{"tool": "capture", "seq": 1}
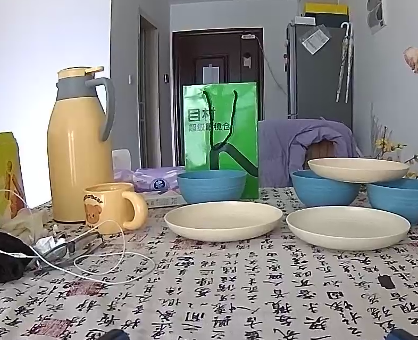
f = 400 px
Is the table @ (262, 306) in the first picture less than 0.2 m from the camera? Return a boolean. false
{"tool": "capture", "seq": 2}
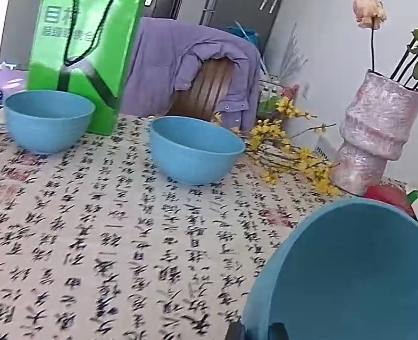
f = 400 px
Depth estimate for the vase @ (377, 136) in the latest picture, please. 0.69 m
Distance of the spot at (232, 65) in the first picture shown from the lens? 5.09 m
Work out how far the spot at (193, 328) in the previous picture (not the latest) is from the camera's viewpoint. 0.34 m
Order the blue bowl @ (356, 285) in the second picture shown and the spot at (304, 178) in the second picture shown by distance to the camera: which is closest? the blue bowl @ (356, 285) in the second picture shown
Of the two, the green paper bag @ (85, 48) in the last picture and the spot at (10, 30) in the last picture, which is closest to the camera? the green paper bag @ (85, 48) in the last picture
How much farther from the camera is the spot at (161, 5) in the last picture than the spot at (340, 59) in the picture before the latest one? 1.30 m
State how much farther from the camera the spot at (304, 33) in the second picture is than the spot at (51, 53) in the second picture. 1.68 m
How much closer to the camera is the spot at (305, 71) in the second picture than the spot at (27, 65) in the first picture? 0.89 m
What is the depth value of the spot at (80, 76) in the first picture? 0.76 m
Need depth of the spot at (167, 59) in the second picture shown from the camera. 1.29 m
